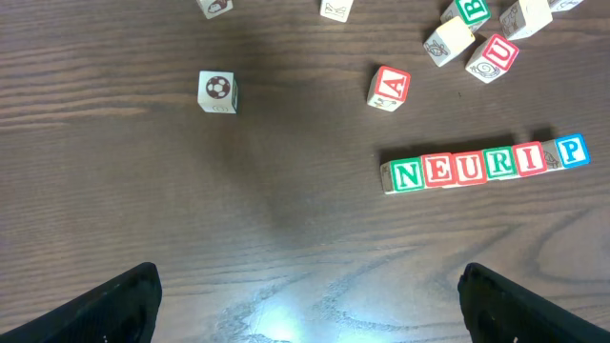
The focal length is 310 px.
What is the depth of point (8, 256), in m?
0.273
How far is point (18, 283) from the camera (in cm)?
27.1
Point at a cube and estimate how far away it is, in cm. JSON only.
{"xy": [452, 37], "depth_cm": 29.5}
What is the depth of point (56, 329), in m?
0.062
